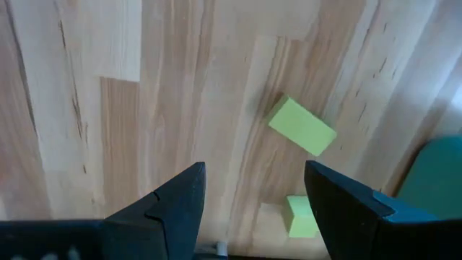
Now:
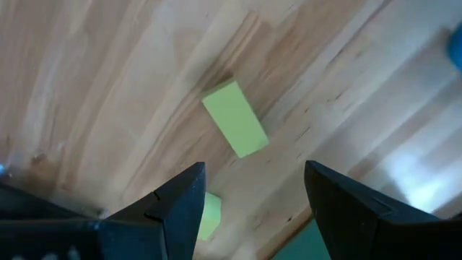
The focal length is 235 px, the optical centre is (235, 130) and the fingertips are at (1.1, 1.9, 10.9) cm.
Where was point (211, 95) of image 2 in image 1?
[274, 117]
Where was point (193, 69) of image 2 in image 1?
[249, 103]
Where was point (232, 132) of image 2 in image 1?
[303, 138]
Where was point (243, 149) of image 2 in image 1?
[317, 148]
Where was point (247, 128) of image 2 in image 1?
[315, 130]
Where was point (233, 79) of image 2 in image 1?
[287, 96]
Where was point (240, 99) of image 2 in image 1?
[299, 109]
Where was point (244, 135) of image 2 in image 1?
[313, 137]
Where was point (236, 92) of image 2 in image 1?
[293, 105]
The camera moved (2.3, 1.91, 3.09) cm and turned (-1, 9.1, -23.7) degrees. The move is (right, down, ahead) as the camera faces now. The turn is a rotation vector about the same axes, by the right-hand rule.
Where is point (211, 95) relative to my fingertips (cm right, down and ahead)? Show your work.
Match in image 1: (274, 117)
Lens distortion: small
With the camera's turn undone = (274, 117) rotated by (1, -9.1, 23.7) degrees = (240, 122)
Disparity in x = 240 - 211 = 29 px
Pixels from centre = 240 - 235 = 5 px
Depth = (focal length * move right - pixels from centre * move ahead) / disparity = (235 * 2.3 - 5 * 3.09) / 29 = (540.5 - 15.45) / 29 = 525.05 / 29 = 18.1 cm
Right of the camera = (x - centre x) * depth / focal length = (211 - 235) * 18.1 / 235 = -1.8 cm
Down from the camera = (y - centre y) * depth / focal length = (95 - 130) * 18.1 / 235 = -2.7 cm
Offset = (right, down, depth) - fingertips = (-1.8, -2.7, 18.1) - (1.1, 1.9, 10.9) = (-2.9, -4.6, 7.2) cm
Is that point where the fingertips would close? no
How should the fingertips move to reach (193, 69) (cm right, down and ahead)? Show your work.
Match in image 1: (249, 103)
Lens distortion: small
With the camera's turn undone = (249, 103) rotated by (1, -9.1, 23.7) degrees = (223, 99)
Disparity in x = 223 - 193 = 30 px
Pixels from centre = 223 - 235 = -12 px
Depth = (focal length * move right - pixels from centre * move ahead) / disparity = (235 * 2.3 - (-12) * 3.09) / 30 = (540.5 - (-37.08)) / 30 = 577.58 / 30 = 19.3 cm
Right of the camera = (x - centre x) * depth / focal length = (193 - 235) * 19.3 / 235 = -3.4 cm
Down from the camera = (y - centre y) * depth / focal length = (69 - 130) * 19.3 / 235 = -5.0 cm
Offset = (right, down, depth) - fingertips = (-3.4, -5.0, 19.3) - (1.1, 1.9, 10.9) = (-4.5, -6.9, 8.4) cm
Is that point where the fingertips would close? no
